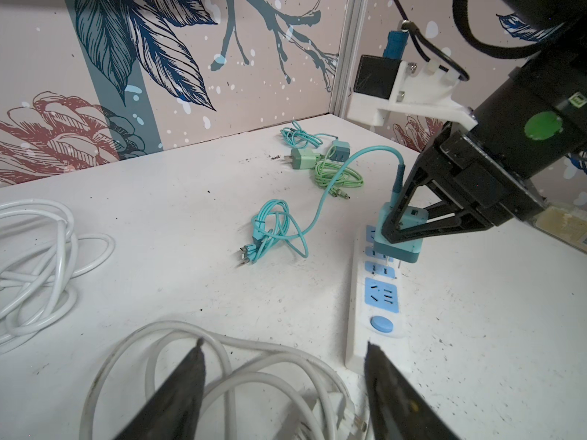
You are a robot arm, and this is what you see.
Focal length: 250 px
- In the photo, does the teal block-shaped charger at pixel x=405, y=251 appear to the left of the hand? Format: JSON
- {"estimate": false}
- How far ahead along the tool axis is the round blue button at pixel x=380, y=323 from the TCP? In metres, please. Format: JSON
- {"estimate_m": 0.104}
- In gripper-forward terms, how far away is the teal block-shaped charger at pixel x=405, y=251 from the tips? In metres, please. Format: JSON
- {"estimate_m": 0.129}
- right shift needed to reach the round blue button at pixel x=380, y=323? Format: JSON
- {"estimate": true}
